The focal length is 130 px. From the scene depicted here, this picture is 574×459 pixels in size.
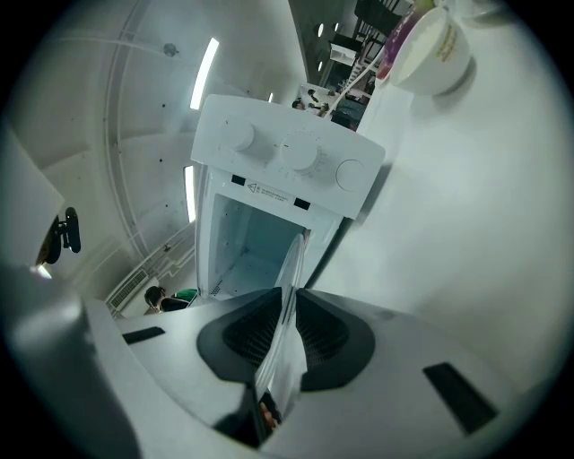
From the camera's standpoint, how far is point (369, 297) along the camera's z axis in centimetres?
10.8

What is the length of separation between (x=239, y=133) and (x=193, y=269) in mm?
3860

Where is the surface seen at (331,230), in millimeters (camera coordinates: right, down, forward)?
(64, 9, 203)

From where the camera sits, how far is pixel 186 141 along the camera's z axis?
93.57 inches

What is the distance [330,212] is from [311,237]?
5.0 cm

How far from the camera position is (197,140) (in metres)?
0.144

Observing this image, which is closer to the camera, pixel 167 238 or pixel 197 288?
pixel 197 288

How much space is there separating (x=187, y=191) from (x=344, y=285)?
3068mm

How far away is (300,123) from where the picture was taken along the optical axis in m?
0.125

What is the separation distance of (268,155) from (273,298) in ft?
0.470

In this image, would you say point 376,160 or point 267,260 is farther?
point 267,260

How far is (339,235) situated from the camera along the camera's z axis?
0.232 m

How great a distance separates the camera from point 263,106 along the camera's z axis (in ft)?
0.397

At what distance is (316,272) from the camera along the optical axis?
27.4 cm

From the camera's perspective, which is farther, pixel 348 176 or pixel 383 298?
pixel 348 176

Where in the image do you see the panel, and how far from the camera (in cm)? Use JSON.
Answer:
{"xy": [288, 158], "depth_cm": 12.8}

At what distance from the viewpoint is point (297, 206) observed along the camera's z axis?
0.646 ft

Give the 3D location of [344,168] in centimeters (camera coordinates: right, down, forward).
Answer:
(6.2, -6.3, 13.9)
